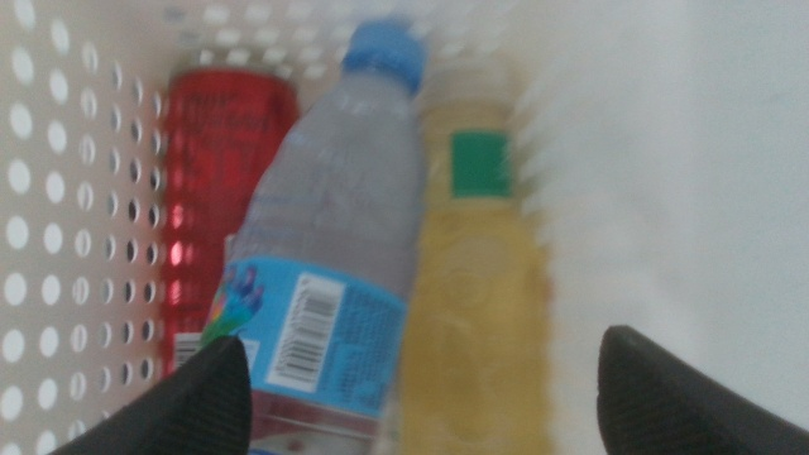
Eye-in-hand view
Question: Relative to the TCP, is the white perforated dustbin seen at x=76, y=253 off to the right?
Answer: No

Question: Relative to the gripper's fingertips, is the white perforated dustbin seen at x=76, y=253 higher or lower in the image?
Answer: Higher

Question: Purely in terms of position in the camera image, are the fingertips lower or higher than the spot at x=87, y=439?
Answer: Higher

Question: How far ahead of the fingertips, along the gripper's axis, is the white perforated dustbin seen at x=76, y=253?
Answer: ~8.8 cm

